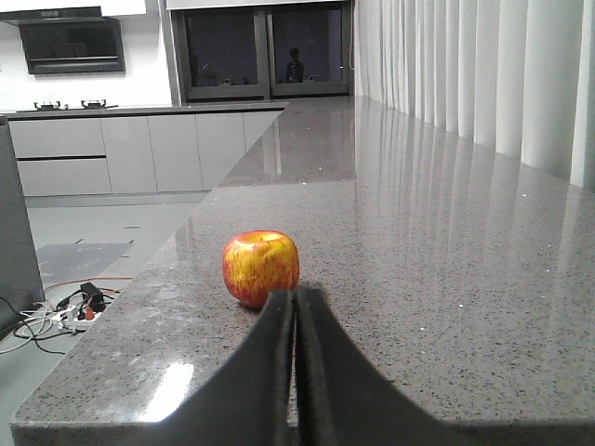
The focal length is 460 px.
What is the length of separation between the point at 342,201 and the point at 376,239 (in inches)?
7.81

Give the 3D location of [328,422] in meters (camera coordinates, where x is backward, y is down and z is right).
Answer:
(-0.067, 0.031, 0.005)

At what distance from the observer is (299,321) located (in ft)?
0.339

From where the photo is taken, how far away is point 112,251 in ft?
9.894

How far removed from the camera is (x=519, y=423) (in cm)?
28.1

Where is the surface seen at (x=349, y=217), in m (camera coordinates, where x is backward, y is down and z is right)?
(-0.692, 0.014, 0.081)

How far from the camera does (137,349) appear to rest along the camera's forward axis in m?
0.373

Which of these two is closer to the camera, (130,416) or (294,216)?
(130,416)

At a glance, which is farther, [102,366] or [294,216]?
[294,216]

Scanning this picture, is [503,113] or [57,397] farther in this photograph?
[503,113]

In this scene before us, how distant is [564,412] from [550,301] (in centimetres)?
15.5

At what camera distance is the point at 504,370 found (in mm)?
329

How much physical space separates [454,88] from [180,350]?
144.5cm

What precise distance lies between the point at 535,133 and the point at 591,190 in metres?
0.200

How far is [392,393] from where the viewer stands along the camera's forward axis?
3.06 inches

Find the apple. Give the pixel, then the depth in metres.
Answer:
(260, 268), 0.404 metres

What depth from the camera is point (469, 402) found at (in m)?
0.298

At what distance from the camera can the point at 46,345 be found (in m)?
1.974
